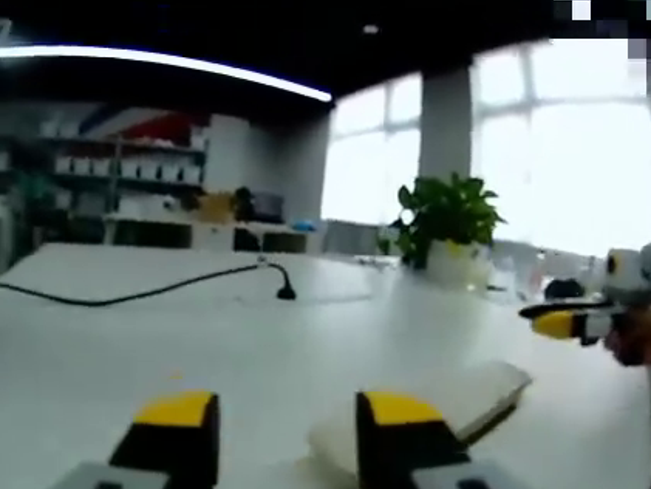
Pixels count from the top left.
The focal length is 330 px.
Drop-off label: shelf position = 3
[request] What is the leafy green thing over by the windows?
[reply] A potted plant
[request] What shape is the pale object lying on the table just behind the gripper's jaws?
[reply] It is long and flat, roughly like a rectangular slab.
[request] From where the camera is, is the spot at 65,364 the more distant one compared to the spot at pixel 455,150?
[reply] nope
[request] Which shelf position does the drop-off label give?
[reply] The label gives shelf position 3.
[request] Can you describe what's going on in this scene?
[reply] A gripper with yellow-tipped jaws is poised over a white tabletop with a pale flat object and a black cable on it. A potted plant stands toward the back, and another yellow and black gripper reaches in from the right. Behind the table are bright windows and shelves lined with white items.
